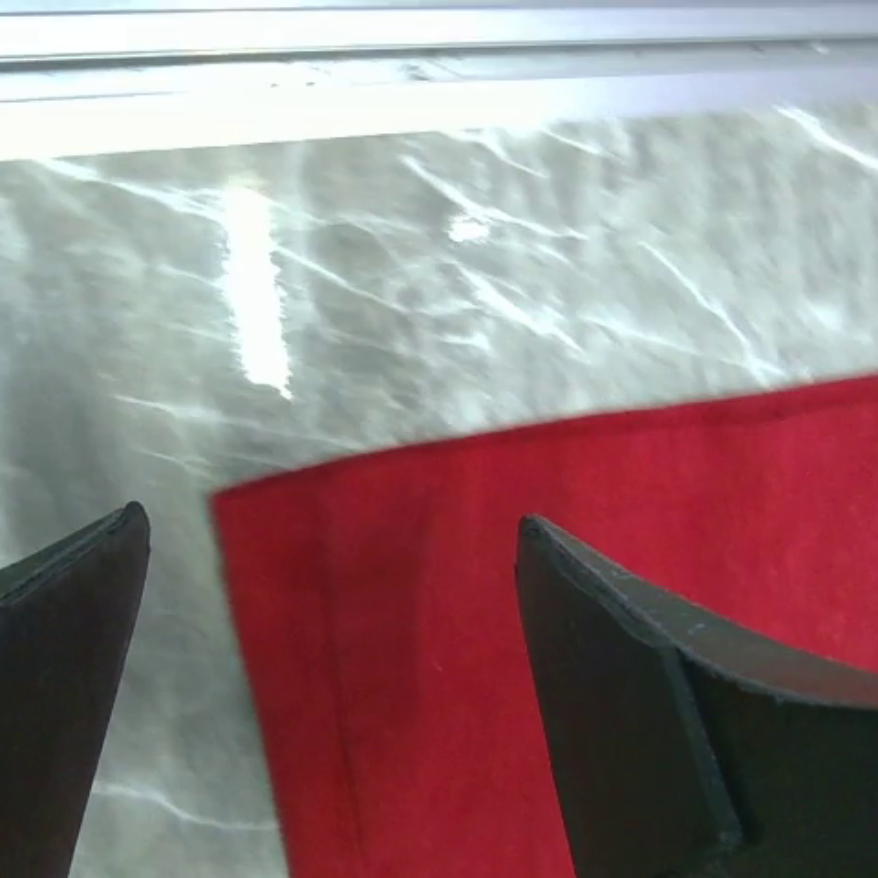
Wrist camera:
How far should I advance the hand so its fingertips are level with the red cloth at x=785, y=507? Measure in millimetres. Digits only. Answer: 49
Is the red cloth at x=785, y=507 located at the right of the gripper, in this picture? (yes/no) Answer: yes
